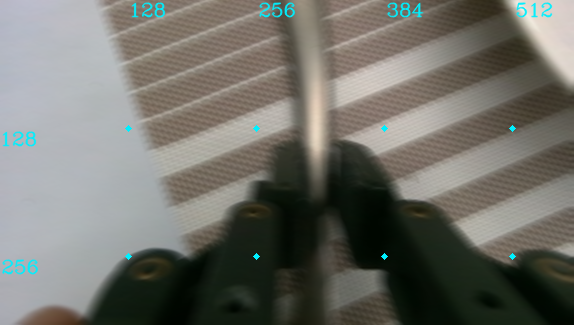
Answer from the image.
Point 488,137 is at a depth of 4.5 inches.
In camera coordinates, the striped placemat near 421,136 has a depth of 4.5 inches.
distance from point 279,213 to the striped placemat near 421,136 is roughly 2.8 inches
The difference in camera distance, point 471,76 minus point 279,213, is 1.6 inches.
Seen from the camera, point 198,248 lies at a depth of 4.3 inches.
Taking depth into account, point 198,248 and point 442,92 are 4.4 inches apart.
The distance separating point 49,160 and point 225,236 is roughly 3.8 inches.
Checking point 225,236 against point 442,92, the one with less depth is point 225,236.
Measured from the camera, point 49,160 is 4.5 inches away.
